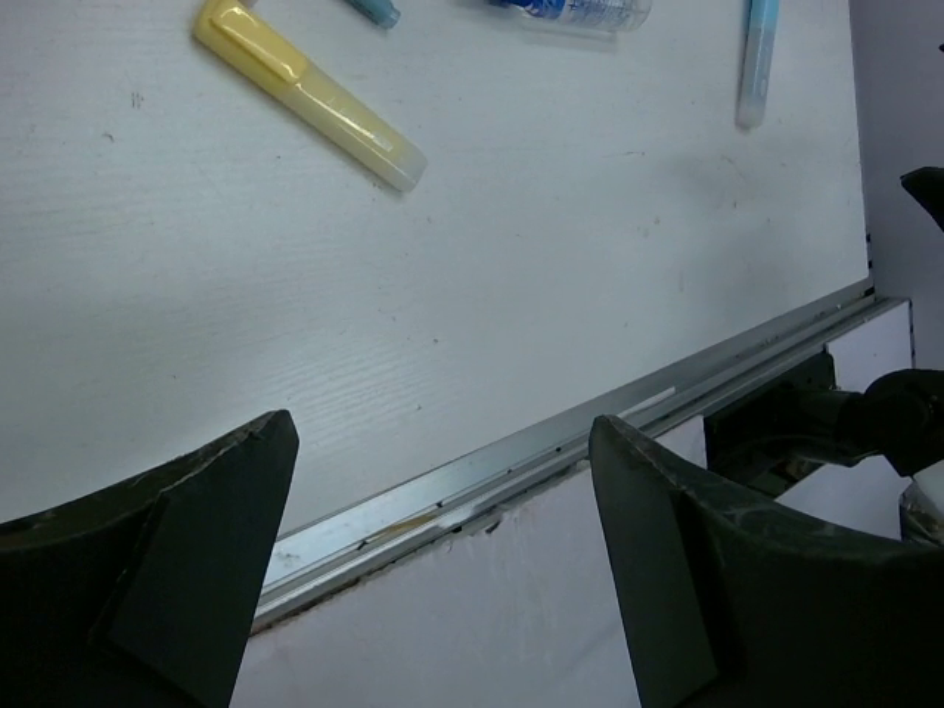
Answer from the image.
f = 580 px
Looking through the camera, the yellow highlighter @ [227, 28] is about 9.4 inches away.
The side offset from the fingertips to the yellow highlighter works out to 3.7 inches to the left.
